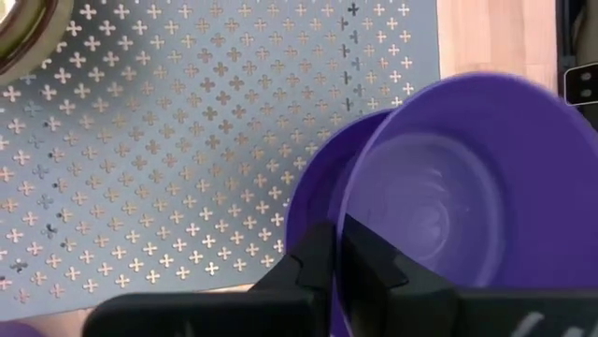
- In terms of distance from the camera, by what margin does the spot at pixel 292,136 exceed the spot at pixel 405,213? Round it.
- 3 centimetres
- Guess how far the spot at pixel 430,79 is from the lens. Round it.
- 18 centimetres
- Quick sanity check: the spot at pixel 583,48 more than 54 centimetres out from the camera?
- Nope
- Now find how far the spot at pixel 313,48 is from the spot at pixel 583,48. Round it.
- 39 centimetres
